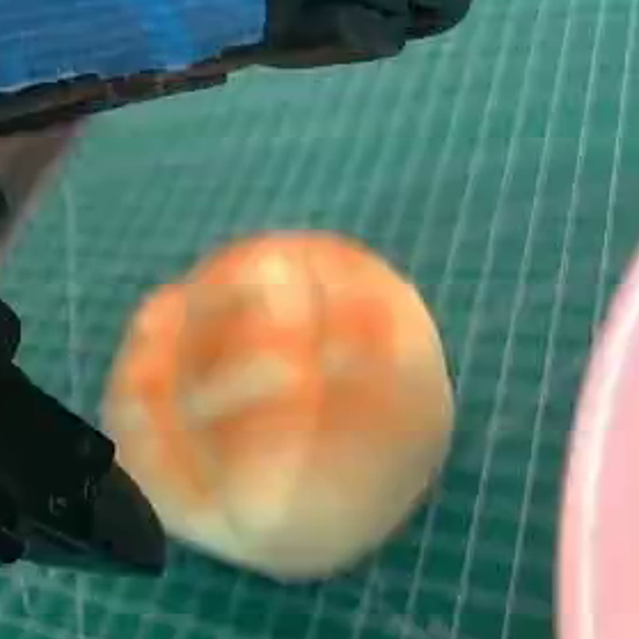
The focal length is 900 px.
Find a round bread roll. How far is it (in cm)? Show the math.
Location: (280, 399)
Edges: (195, 267), (379, 543)
Size in pixels = sqrt((379 - 195)^2 + (543 - 267)^2) = 332 px
True size: about 7.1 cm
Depth = focal length * true size / size in pixels = 900 * 7.1 / 332 = 19.2 cm
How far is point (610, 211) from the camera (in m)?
0.234
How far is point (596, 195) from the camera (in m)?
0.239
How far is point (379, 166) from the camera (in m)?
0.274
